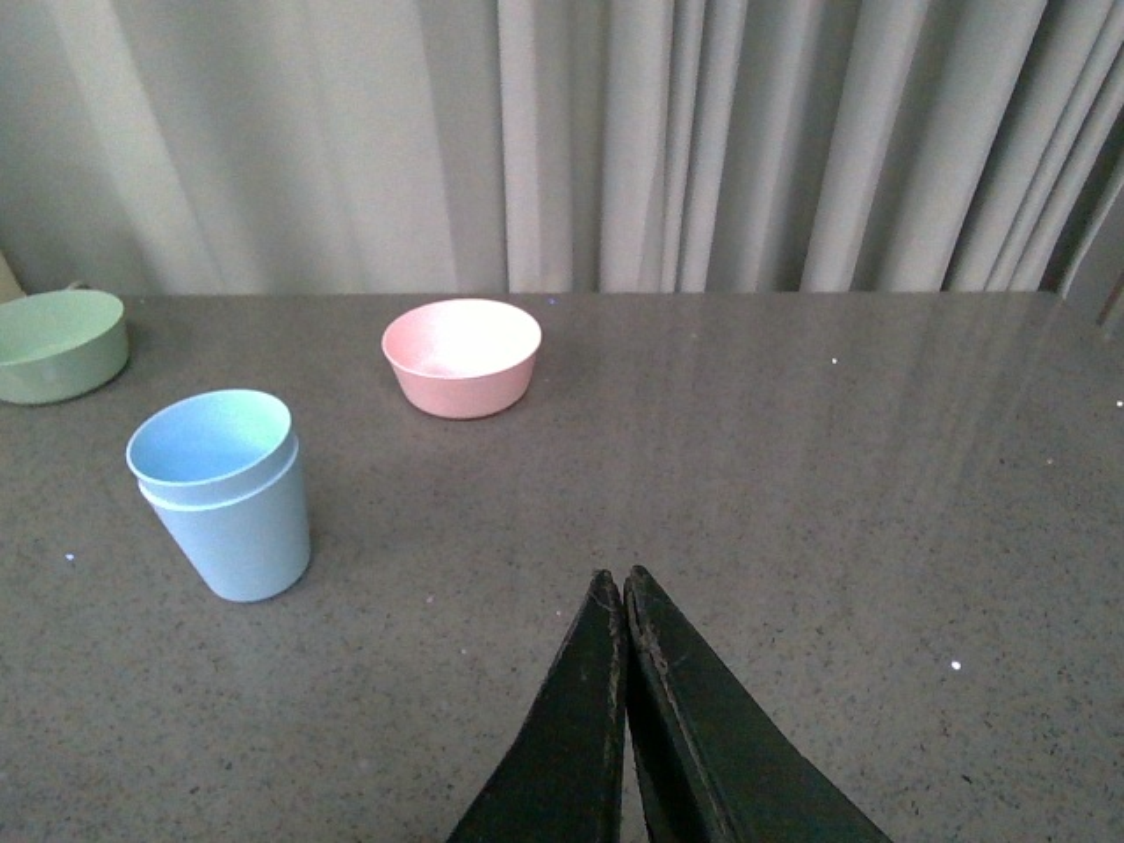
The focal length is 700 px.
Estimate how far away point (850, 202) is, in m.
0.648
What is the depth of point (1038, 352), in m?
0.613
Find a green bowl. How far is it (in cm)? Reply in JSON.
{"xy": [83, 325], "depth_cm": 59.0}
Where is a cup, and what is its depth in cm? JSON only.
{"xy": [213, 461], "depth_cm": 38.2}
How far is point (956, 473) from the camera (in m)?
0.476
